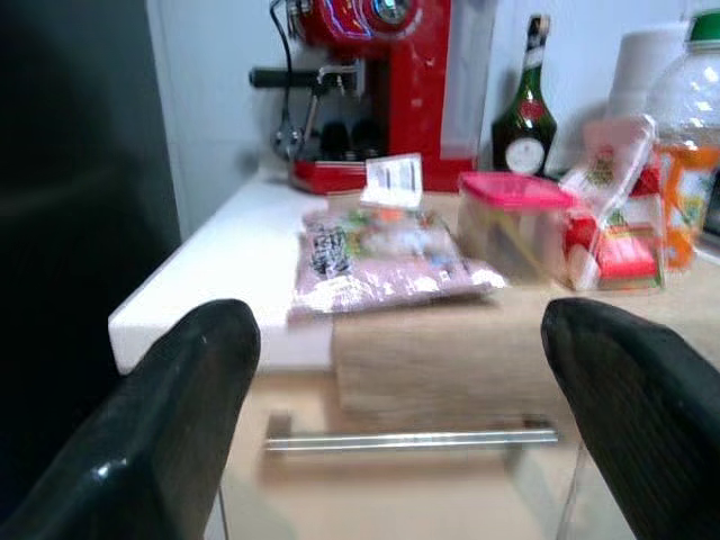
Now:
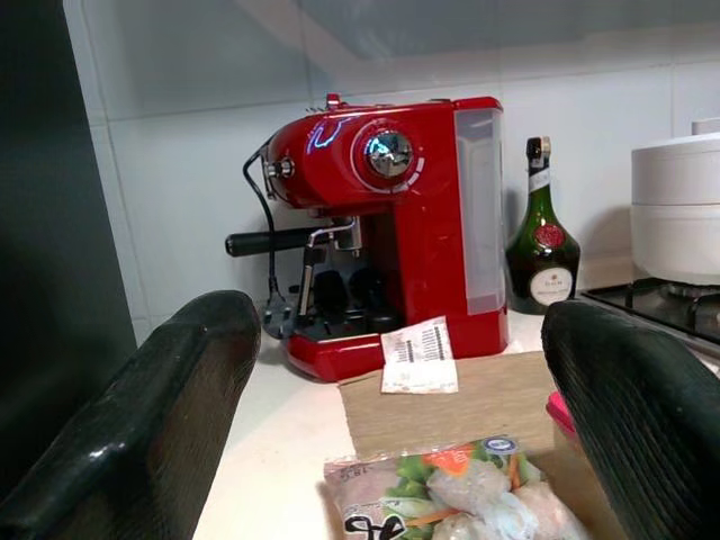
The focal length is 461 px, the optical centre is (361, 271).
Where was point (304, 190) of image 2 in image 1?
[318, 28]
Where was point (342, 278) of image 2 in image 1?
[347, 130]
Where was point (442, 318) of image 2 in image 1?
[417, 155]
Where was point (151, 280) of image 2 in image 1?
[183, 107]
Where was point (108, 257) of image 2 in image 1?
[150, 75]
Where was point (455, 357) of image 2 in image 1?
[423, 189]
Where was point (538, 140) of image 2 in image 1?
[539, 17]
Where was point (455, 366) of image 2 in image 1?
[421, 194]
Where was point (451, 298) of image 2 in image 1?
[428, 141]
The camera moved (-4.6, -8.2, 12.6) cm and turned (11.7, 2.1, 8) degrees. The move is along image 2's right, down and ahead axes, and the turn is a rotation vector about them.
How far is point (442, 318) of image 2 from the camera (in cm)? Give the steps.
In image 1: (417, 155)
Lens distortion: small
Corrected for the turn = (417, 155) rotated by (-11.7, -2.1, -8) degrees = (389, 246)
Shift in y = 246 - 318 = -72 px
Pixels from centre = 246 - 271 = -25 px
Depth = (focal length · move down - pixels from centre · move ahead) / shift = (461 · (-8.2) - (-25) · 12.6) / (-72) = (-3780.2 - (-315)) / (-72) = -3465.2 / (-72) = 48.1 cm
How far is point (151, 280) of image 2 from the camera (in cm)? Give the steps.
In image 1: (183, 107)
Lens distortion: small
Corrected for the turn = (183, 107) rotated by (-11.7, -2.1, -8) degrees = (158, 231)
Shift in y = 231 - 280 = -49 px
Pixels from centre = 231 - 271 = -40 px
Depth = (focal length · move down - pixels from centre · move ahead) / shift = (461 · (-8.2) - (-40) · 12.6) / (-49) = (-3780.2 - (-504)) / (-49) = -3276.2 / (-49) = 66.9 cm
